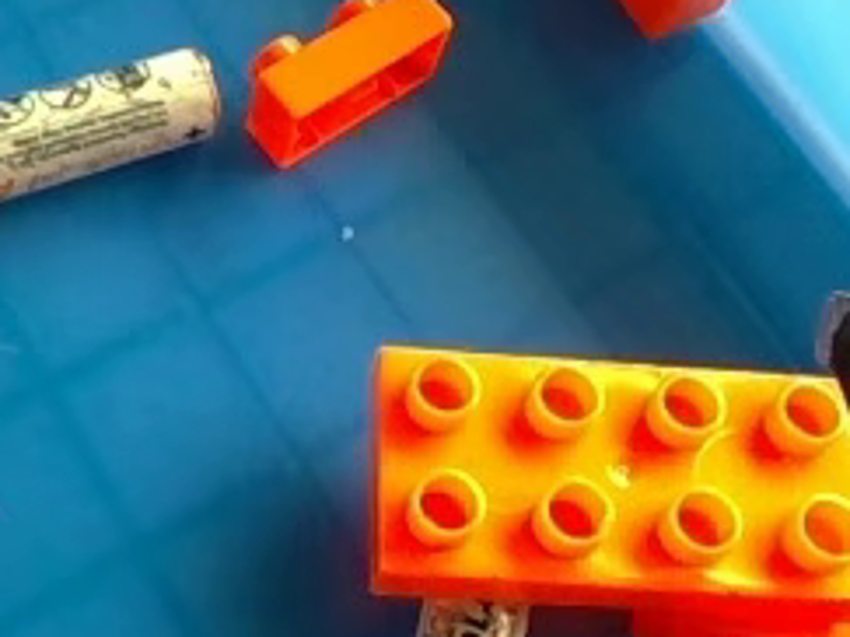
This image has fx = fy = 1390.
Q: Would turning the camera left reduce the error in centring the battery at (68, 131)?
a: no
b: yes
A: b: yes
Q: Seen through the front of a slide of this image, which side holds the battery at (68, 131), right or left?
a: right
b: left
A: b: left
